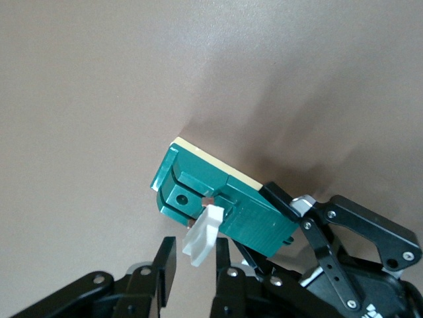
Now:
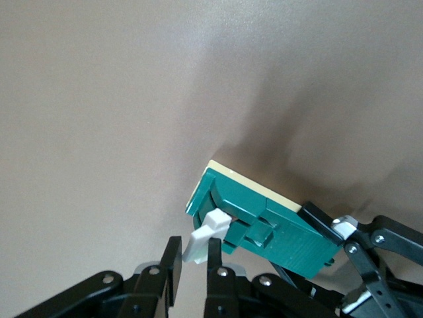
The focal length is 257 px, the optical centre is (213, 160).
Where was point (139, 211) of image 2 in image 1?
[107, 188]
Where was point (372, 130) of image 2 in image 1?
[331, 112]
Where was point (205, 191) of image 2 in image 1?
[169, 166]
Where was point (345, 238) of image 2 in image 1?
[302, 215]
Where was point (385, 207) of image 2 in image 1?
[343, 190]
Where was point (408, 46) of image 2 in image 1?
[363, 32]
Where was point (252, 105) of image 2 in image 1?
[218, 82]
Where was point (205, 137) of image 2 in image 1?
[172, 114]
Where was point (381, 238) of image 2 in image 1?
[333, 213]
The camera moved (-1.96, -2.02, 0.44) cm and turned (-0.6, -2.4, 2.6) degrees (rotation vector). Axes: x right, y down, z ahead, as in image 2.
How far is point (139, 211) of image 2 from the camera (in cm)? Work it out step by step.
Match in image 1: (107, 188)
Lens distortion: small
Without the rotation = (107, 188) rotated by (0.6, 2.4, -2.6) degrees = (121, 189)
Disparity in y = 189 - 211 = -22 px
Pixels from centre = 189 - 160 = 29 px
Depth = (focal length * move down - pixels from centre * move ahead) / disparity = (257 * (-2.02) - 29 * 0.44) / (-22) = (-519.14 - 12.76) / (-22) = -531.9 / (-22) = 24.2 cm
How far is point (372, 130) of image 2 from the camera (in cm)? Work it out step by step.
Match in image 1: (331, 112)
Lens distortion: small
Without the rotation = (331, 112) rotated by (0.6, 2.4, -2.6) degrees = (342, 103)
Disparity in x = 342 - 372 = -30 px
Pixels from centre = 342 - 213 = 129 px
Depth = (focal length * move right - pixels from centre * move ahead) / disparity = (257 * (-1.96) - 129 * 0.44) / (-30) = (-503.72 - 56.76) / (-30) = -560.48 / (-30) = 18.7 cm
